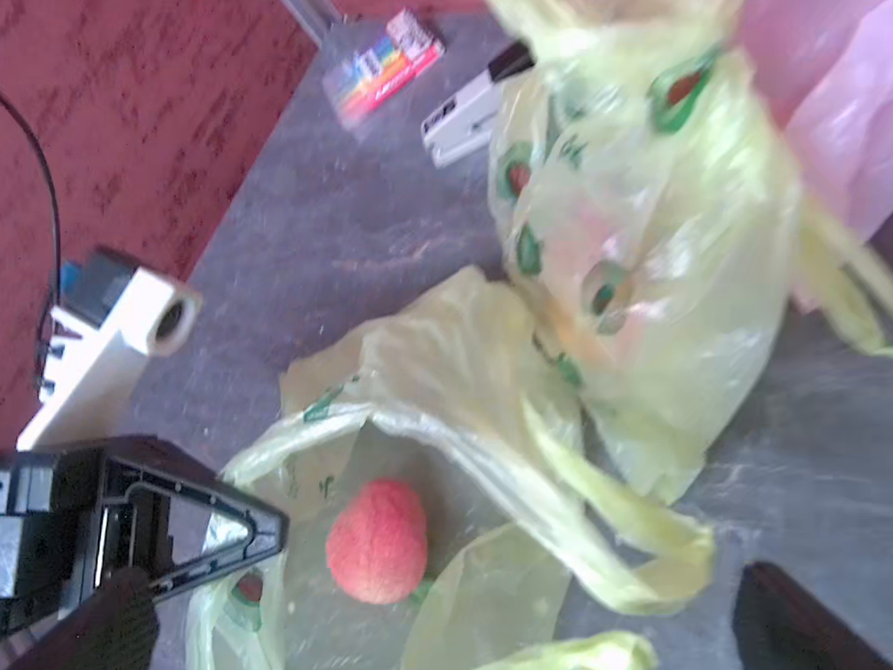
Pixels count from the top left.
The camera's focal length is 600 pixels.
Query: camera to the round red-orange peach distance pls
(A) 9.9 cm (B) 36.7 cm (C) 19.0 cm (D) 5.1 cm
Result: B
Query: Check whether the width of the round red-orange peach is under 3 cm.
(A) No (B) Yes
Result: A
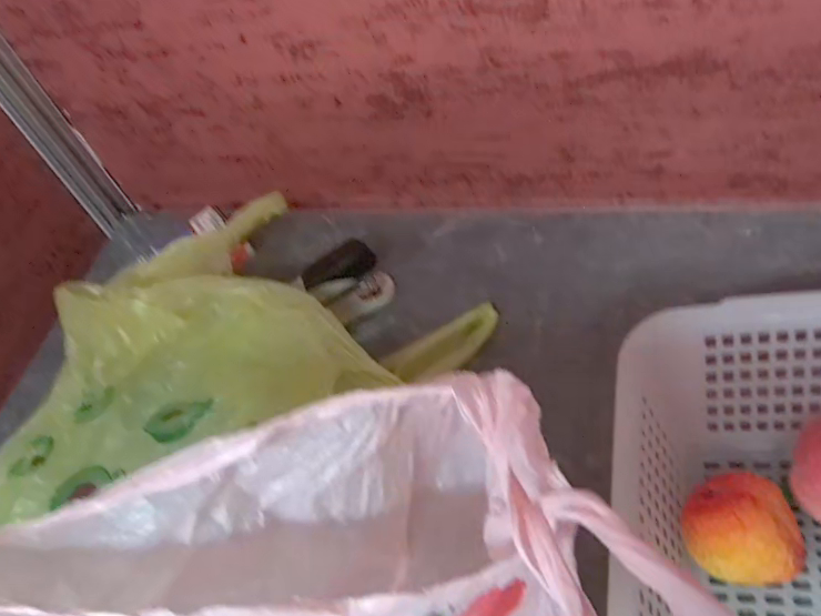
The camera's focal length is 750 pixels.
Query: camera to the green bag distance pls
(A) 65.5 cm (B) 164.3 cm (C) 103.8 cm (D) 260.1 cm
Result: A
Query: Check whether the width of the orange peach is under 3.8 cm.
(A) Yes (B) No
Result: B
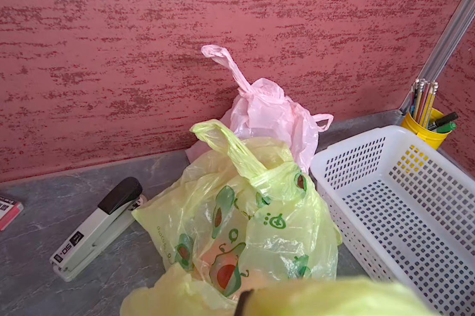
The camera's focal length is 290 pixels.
Query: camera to the pink bag distance pls
(A) 26.2 cm (B) 44.7 cm
Result: B
Query: Check whether the width of the stapler is under 10 cm.
(A) No (B) Yes
Result: B
